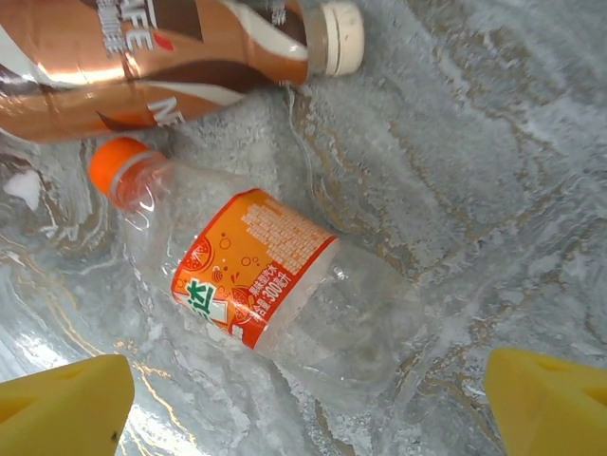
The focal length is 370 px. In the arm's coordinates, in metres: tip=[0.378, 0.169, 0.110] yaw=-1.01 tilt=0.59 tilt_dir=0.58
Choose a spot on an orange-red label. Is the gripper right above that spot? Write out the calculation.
Orange-red label: at (243, 265)
Where the gripper would land: (310, 343)
Gap right in the picture ≈ -0.024 m
Gap up in the picture ≈ 0.028 m
Picture right, in the arm's axes = (cos(yaw), sin(yaw)) = (cos(-1.01), sin(-1.01)) = (0.532, -0.847)
Picture up, in the arm's axes = (-sin(yaw), cos(yaw)) = (0.847, 0.532)
Move = gap right * picture right + gap up * picture up = -0.024 * (0.532, -0.847) + 0.028 * (0.847, 0.532) = (0.011, 0.035) m
Goal = tip + move = (0.378, 0.169) + (0.011, 0.035) = (0.389, 0.204) m
Length of the move = sqrt(0.011^2 + 0.035^2) = 0.037 m
Lined up (within 0.02 m)? 0.037 >= 0.02, so no
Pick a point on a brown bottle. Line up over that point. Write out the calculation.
Brown bottle: at (91, 66)
Where the gripper would land: (310, 343)
Gap right in the picture ≈ -0.083 m
Gap up in the picture ≈ 0.105 m
Picture right, in the arm's axes = (cos(yaw), sin(yaw)) = (cos(-1.01), sin(-1.01)) = (0.532, -0.847)
Picture up, in the arm's axes = (-sin(yaw), cos(yaw)) = (0.847, 0.532)
Move = gap right * picture right + gap up * picture up = -0.083 * (0.532, -0.847) + 0.105 * (0.847, 0.532) = (0.045, 0.126) m
Goal = tip + move = (0.378, 0.169) + (0.045, 0.126) = (0.423, 0.295) m
Length of the move = sqrt(0.045^2 + 0.126^2) = 0.134 m
Lined up to begin with (within 0.02 m)? 0.134 >= 0.02, so no
